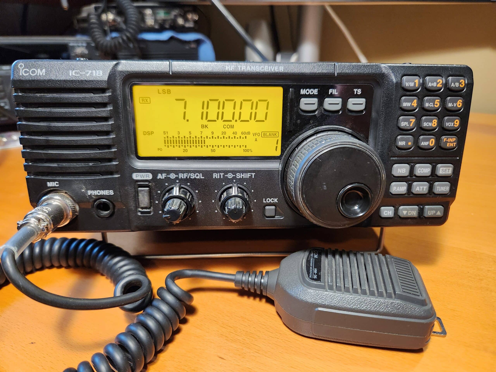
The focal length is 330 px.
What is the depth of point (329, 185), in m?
0.163
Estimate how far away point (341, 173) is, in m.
0.163
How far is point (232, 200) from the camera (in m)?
0.166
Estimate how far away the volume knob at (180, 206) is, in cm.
17.3
